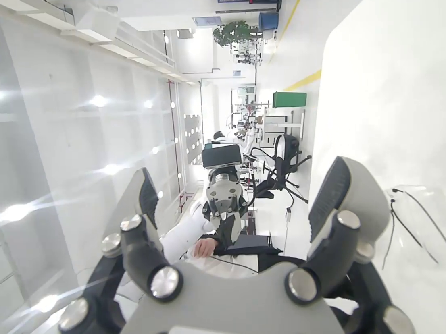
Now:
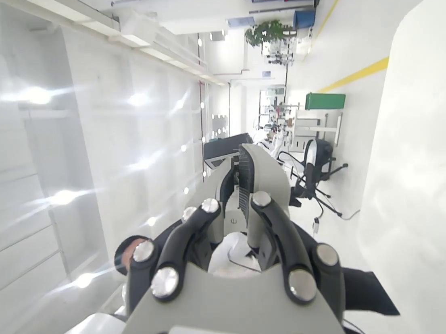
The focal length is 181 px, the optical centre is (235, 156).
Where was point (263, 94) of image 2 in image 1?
[234, 93]
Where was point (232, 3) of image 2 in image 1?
[198, 1]
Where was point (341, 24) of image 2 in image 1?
[300, 29]
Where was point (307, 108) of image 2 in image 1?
[274, 106]
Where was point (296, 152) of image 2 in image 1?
[267, 148]
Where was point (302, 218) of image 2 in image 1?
[275, 209]
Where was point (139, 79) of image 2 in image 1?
[100, 77]
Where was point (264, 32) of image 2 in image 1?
[231, 32]
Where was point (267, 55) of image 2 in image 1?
[236, 54]
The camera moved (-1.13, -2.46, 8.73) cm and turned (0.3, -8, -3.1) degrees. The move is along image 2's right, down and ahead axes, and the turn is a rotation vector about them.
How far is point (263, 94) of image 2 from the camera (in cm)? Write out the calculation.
In image 1: (234, 93)
Lens distortion: small
With the camera's turn undone = (234, 93) rotated by (-0.3, 8, 3.1) degrees = (263, 94)
Disparity in x = 263 - 263 = 0 px, too small to triangulate
Depth by eye ≈ 689.9 cm
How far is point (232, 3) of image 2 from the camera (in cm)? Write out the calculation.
In image 1: (198, 1)
Lens distortion: small
With the camera's turn undone = (198, 1) rotated by (-0.3, 8, 3.1) degrees = (232, 4)
Disparity in y = 4 - 3 = 1 px, too small to triangulate
Depth by eye ≈ 443.0 cm
